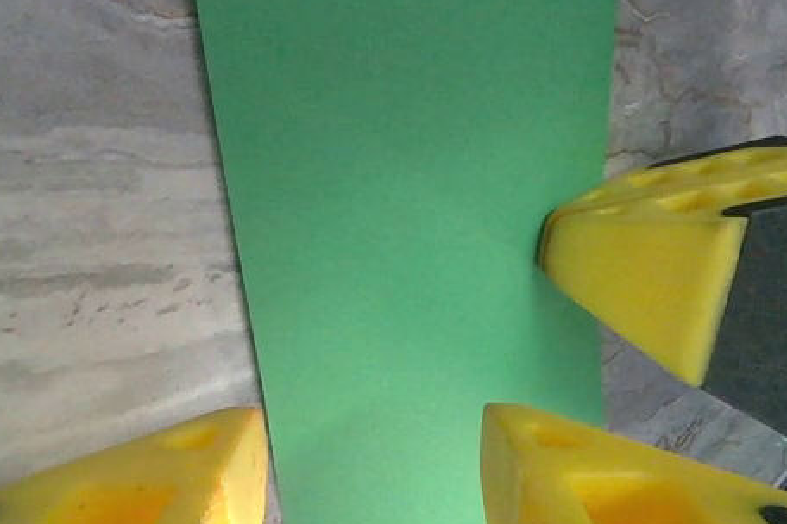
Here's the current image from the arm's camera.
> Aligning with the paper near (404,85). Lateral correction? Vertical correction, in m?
0.006 right, then 0.037 up
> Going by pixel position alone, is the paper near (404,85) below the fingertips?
no
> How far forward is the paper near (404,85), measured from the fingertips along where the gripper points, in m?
0.047
